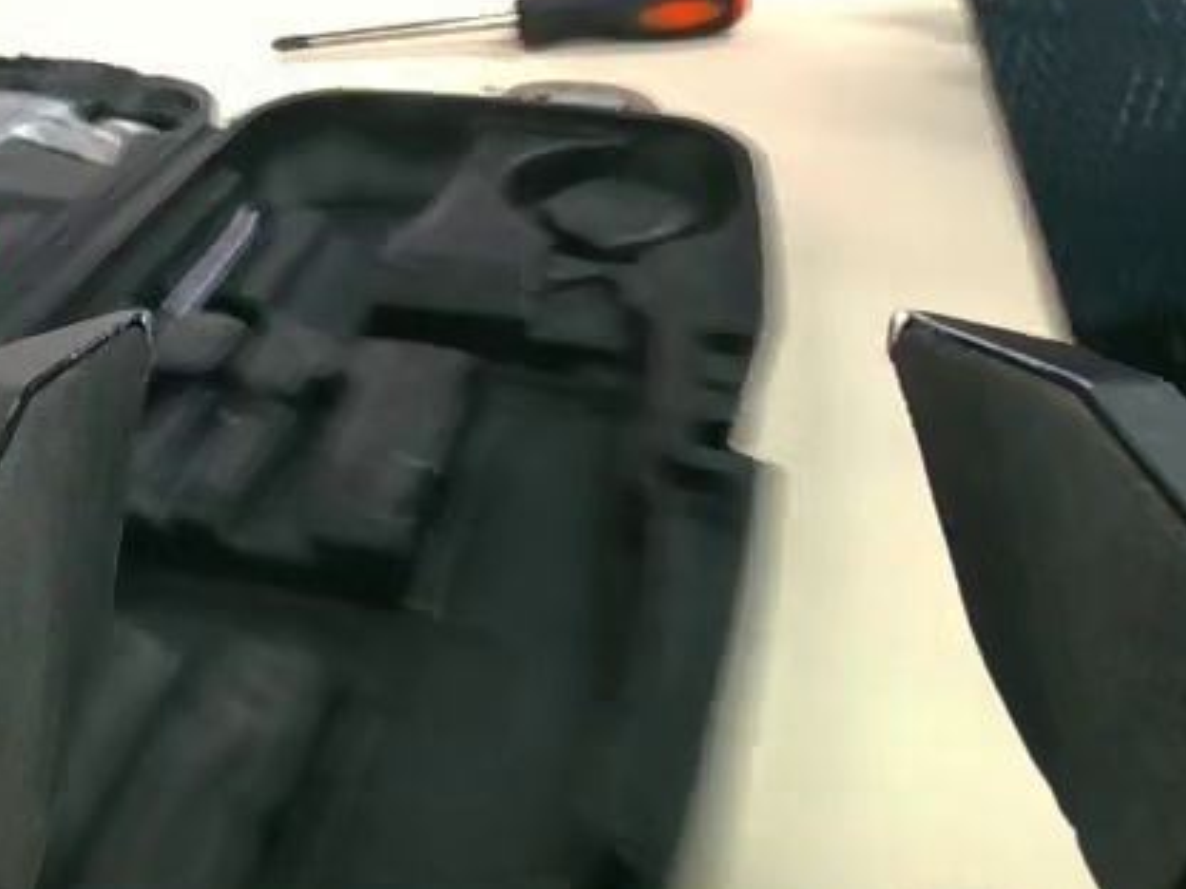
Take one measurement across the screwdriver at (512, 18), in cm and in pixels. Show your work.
Real span ≈ 17.5 cm
Endpoints: (294, 35), (749, 0)
Span in pixels = √((749 - 294)² + (35 - 0)²) = 456 px
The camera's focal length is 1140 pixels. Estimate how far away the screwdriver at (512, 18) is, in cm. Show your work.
Distance from the camera = focal length × real span / span in pixels = 1140 × 17.5 / 456 = 43.8 cm
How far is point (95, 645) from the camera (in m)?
0.086
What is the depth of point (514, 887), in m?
0.136
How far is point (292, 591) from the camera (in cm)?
18.6
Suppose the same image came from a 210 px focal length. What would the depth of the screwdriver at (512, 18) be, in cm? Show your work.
Distance from the camera = focal length × real span / span in pixels = 210 × 17.5 / 456 = 8.1 cm
